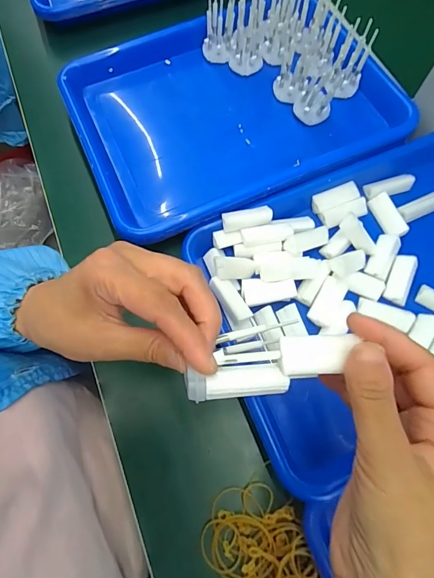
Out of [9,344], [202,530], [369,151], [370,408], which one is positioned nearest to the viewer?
[370,408]

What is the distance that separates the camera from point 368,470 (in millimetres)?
180

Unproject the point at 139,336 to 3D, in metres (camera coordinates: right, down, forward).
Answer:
(-0.045, 0.026, 0.217)

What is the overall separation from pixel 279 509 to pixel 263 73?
0.45m

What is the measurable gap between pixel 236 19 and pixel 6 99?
651 mm

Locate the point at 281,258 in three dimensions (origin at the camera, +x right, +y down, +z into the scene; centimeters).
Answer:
(5.9, -3.1, 35.9)

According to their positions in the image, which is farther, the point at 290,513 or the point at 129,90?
the point at 129,90

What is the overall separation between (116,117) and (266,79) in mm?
185

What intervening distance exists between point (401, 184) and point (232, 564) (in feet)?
1.21

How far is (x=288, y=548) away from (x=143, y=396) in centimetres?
15.8

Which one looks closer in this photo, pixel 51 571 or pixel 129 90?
pixel 51 571

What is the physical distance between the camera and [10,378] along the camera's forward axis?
25.3 cm

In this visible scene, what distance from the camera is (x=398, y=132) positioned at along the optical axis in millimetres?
382

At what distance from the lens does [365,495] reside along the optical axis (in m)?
0.18

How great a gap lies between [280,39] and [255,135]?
13.4cm

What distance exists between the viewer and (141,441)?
32.9 centimetres

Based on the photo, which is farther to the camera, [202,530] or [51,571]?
[202,530]

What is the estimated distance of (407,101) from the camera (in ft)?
1.27

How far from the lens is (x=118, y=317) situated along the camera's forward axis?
22.1 centimetres

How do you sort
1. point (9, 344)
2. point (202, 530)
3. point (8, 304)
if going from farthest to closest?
point (202, 530) → point (9, 344) → point (8, 304)

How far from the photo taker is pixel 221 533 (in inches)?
11.97

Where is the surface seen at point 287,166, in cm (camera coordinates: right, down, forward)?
(6.8, -12.2, 36.8)

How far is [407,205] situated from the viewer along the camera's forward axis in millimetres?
385
